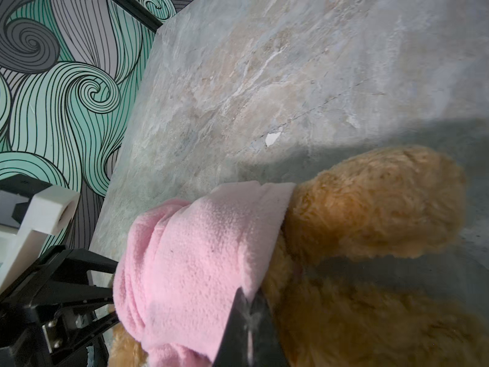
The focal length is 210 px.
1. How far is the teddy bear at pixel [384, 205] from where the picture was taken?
The camera depth at the teddy bear at pixel [384, 205] is 3.8 in.
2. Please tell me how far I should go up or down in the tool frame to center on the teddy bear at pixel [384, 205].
The TCP, moving up or down in the gripper's own frame to center on the teddy bear at pixel [384, 205], needs to go 1.3 in up.
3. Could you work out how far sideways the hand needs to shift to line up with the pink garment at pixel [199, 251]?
Centering the tool tip on the pink garment at pixel [199, 251] calls for a sideways translation of 0.9 in to the left.
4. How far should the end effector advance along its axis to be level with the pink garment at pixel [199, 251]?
Along the gripper's pointing direction, the pink garment at pixel [199, 251] lies ahead of the fingertips by 0.7 in.
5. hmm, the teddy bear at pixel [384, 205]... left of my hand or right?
With respect to the fingers, the teddy bear at pixel [384, 205] is located on the right.
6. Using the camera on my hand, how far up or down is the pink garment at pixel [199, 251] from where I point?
To line the gripper up with the pink garment at pixel [199, 251] in its own frame, it must move 0.4 in up.
